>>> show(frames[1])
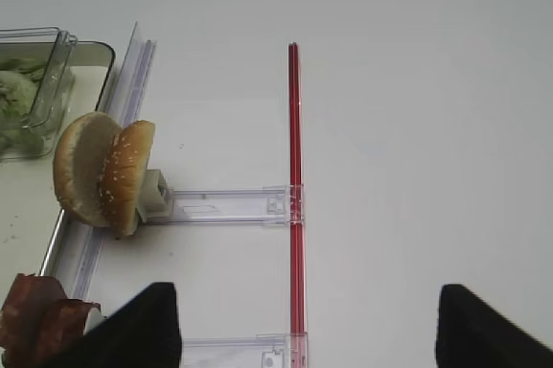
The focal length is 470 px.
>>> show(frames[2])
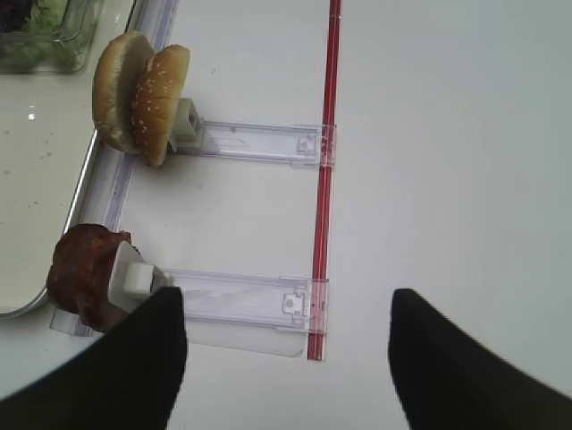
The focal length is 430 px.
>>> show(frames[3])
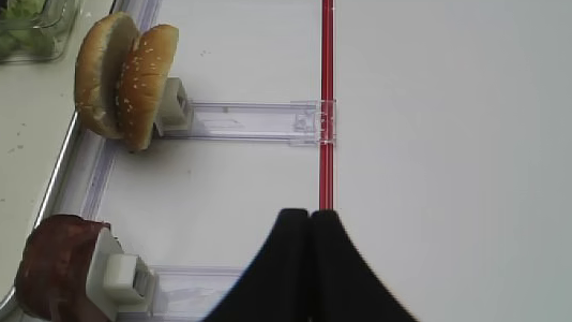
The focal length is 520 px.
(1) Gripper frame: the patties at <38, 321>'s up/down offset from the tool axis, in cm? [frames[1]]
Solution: down: 10.5
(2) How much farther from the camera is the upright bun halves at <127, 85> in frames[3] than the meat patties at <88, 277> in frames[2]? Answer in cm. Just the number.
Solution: 7.7
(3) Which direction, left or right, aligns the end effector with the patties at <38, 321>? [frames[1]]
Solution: left
